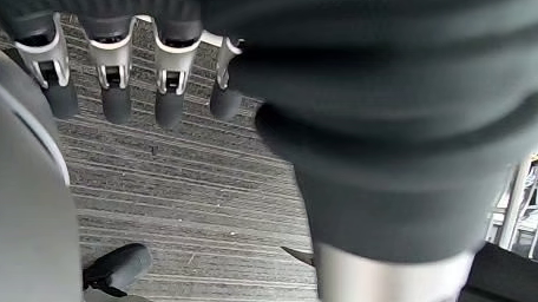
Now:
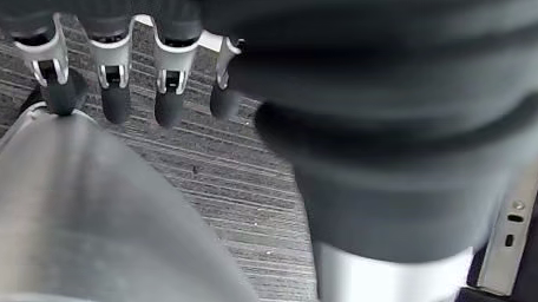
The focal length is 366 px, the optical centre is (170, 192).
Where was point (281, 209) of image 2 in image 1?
[245, 190]
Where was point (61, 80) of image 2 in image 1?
on the gripper
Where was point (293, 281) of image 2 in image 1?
[259, 261]
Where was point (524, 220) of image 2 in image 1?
hidden
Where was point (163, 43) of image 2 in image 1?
on the gripper
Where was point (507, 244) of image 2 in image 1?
hidden
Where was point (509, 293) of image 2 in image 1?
hidden
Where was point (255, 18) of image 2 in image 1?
on the gripper
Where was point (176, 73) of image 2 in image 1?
on the gripper
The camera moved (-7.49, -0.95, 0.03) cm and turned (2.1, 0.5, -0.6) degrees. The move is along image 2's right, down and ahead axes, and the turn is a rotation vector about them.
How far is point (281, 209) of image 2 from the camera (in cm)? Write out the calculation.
In image 1: (245, 190)
Lens distortion: small
With the camera's turn undone = (245, 190) rotated by (-2.1, -0.5, 0.6) degrees = (242, 204)
Parallax in x = 242 - 281 = -39 px
Pixels from centre = 242 - 170 = 72 px
Depth = (focal length * move right - pixels from centre * move ahead) / parallax = (366 * (-7.49) - 72 * 0.03) / (-39) = (-2741.34 - 2.16) / (-39) = -2743.5 / (-39) = 70.3 cm
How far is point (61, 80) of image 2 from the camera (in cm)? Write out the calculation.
In image 1: it moves with the camera, so can't triangulate
Depth ≈ 16.8 cm
